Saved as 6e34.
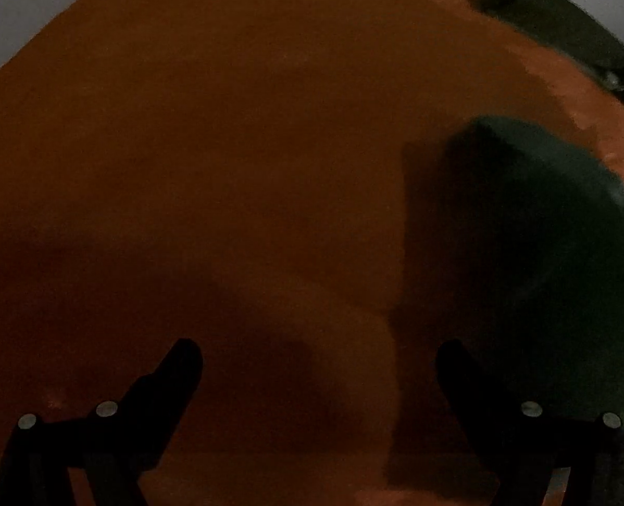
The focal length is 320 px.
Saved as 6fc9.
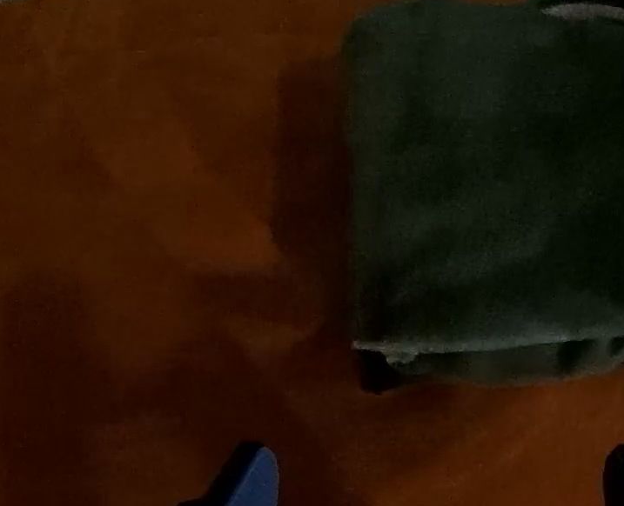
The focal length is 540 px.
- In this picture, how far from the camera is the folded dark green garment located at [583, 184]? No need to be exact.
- 12 inches, roughly.
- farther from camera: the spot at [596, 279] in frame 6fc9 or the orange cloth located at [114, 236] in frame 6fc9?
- I think the orange cloth located at [114, 236] in frame 6fc9.
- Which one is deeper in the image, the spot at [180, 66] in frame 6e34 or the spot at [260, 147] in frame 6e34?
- The spot at [180, 66] in frame 6e34 is further.
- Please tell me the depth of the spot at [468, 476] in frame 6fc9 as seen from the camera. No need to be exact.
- It's roughly 15 inches from the lens.
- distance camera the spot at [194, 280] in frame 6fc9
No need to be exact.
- Around 19 inches.
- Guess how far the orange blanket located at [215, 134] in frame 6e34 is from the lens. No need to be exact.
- It's about 9 inches away.
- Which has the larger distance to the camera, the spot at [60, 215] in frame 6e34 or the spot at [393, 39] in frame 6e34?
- The spot at [393, 39] in frame 6e34 is the more distant one.
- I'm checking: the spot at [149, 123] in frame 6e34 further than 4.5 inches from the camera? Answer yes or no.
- Yes.
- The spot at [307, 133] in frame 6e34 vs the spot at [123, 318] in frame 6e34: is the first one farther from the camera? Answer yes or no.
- Yes.
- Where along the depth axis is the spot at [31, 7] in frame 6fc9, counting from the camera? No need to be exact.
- Around 27 inches.
